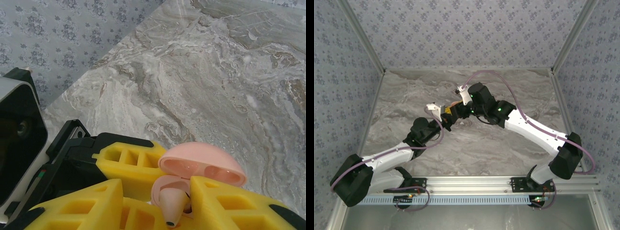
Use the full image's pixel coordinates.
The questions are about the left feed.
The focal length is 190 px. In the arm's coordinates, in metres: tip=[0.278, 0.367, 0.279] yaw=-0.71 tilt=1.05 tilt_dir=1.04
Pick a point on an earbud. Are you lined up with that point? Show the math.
Earbud: at (171, 201)
Where the gripper would land, going straight down: (159, 188)
Gap right in the image ≈ 0.007 m
Gap up in the image ≈ -0.008 m
Image right, in the arm's axes = (cos(yaw), sin(yaw)) = (cos(-0.71), sin(-0.71)) = (0.758, -0.652)
Image up, in the arm's axes = (-sin(yaw), cos(yaw)) = (0.652, 0.758)
Move = gap right · image right + gap up · image up = 0.007 · (0.758, -0.652) + (-0.008) · (0.652, 0.758) = (0.000, -0.011) m
New position = tip + move = (0.278, 0.367) + (0.000, -0.011) = (0.278, 0.356) m
Distance to move = √(0.000² + (-0.011)²) = 0.011 m
Lined up (within 0.02 m)? 0.011 < 0.02, so yes
